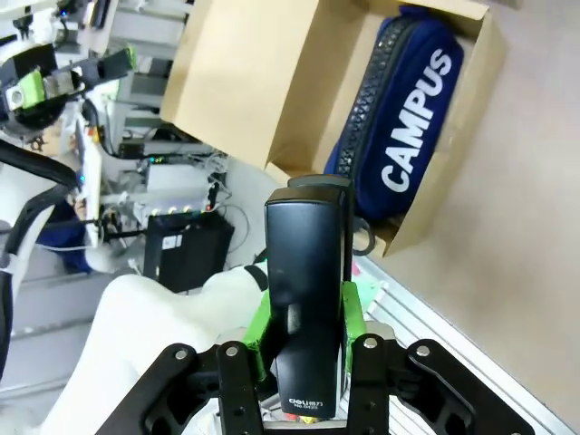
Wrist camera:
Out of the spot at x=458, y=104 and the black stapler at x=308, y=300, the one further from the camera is the spot at x=458, y=104.
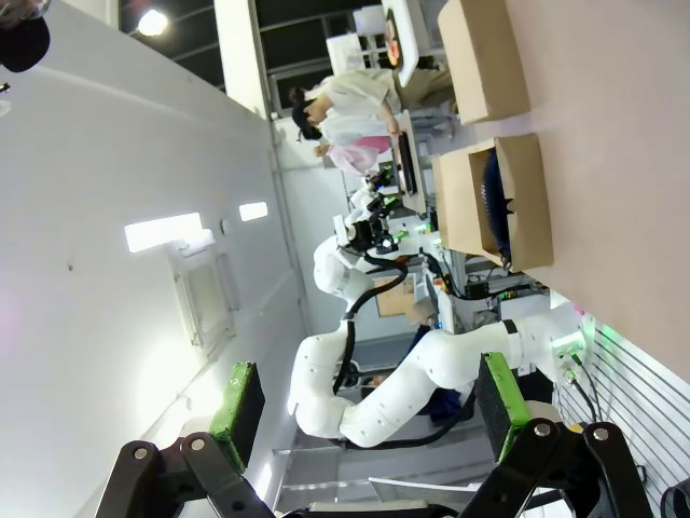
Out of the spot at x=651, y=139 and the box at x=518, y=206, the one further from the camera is the box at x=518, y=206.
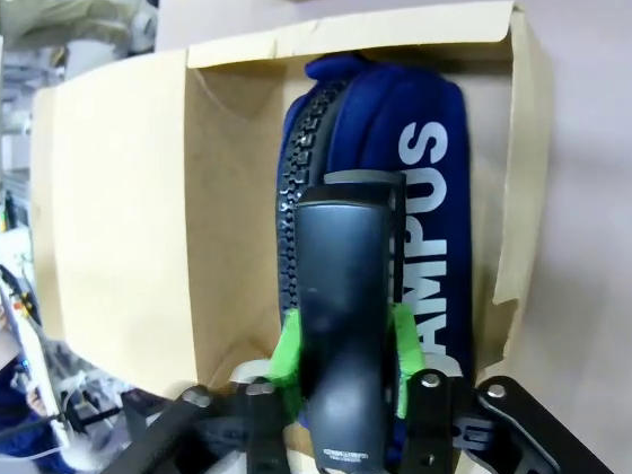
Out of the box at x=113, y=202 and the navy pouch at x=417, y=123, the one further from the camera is the box.
